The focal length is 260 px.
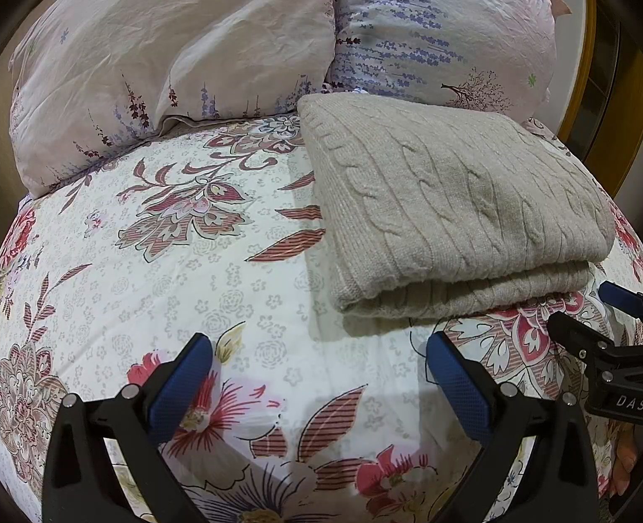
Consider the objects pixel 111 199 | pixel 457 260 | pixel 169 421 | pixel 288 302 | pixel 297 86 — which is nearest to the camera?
pixel 169 421

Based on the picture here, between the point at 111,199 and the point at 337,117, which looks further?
the point at 111,199

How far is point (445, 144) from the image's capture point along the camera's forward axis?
0.330 ft

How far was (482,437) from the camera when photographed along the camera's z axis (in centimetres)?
5.2

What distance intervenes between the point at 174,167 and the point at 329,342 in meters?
0.20

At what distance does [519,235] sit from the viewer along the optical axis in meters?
0.09

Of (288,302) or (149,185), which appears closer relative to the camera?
(288,302)

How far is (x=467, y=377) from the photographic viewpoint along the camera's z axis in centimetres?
7.0

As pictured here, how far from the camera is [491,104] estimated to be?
0.25 metres

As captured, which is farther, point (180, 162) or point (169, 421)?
point (180, 162)

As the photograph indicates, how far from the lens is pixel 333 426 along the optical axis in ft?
0.26

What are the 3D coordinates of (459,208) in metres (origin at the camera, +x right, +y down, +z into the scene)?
(0.056, -0.022, 0.093)

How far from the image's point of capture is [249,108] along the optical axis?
0.23 m

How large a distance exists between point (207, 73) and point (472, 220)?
24.8 cm

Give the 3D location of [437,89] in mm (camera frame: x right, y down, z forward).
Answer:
(144, -214, 243)

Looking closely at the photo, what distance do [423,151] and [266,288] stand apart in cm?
9.3

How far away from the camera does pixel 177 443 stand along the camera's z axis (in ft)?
0.23

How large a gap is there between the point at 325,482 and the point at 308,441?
18mm

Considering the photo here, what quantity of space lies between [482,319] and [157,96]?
1.061 feet

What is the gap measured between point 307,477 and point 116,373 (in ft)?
0.32

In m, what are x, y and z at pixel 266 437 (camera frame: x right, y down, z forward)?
(-0.020, 0.063, 0.076)

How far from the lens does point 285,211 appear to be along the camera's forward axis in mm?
147

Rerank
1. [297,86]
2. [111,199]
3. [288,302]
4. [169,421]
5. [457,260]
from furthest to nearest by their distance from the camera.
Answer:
[297,86]
[111,199]
[288,302]
[457,260]
[169,421]
